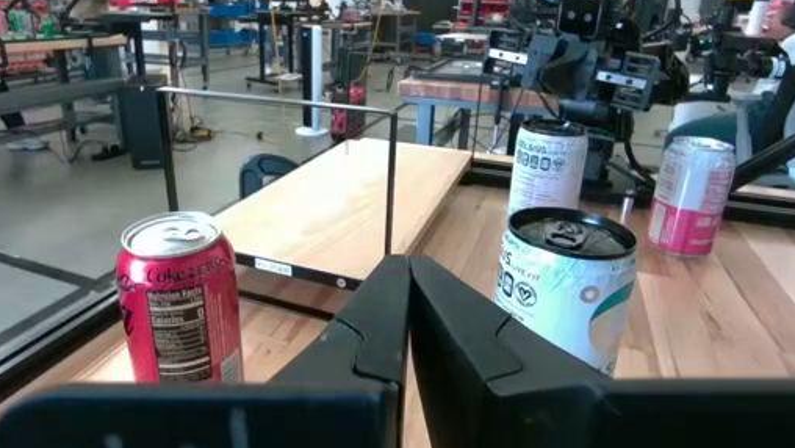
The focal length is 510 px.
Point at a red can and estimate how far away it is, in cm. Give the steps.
Position in the image: (177, 287)
Edge pixels: (120, 303), (237, 294)
Size in pixels = √((237 − 120)² + (303 − 294)²) = 117 px
Physical size ≈ 6.2 cm
Depth = focal length × physical size / size in pixels = 510 × 6.2 / 117 = 27.0 cm
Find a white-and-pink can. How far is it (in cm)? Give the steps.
Position in the image: (698, 157)
Edge pixels: (676, 254), (705, 138)
Size in pixels = √((705 − 676)² + (254 − 138)²) = 120 px
Physical size ≈ 12.7 cm
Depth = focal length × physical size / size in pixels = 510 × 12.7 / 120 = 54.0 cm
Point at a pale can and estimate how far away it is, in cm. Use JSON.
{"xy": [567, 259], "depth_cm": 20.5}
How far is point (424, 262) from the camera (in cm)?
10.1
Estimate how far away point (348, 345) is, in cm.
6.6
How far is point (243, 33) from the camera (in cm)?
484.2
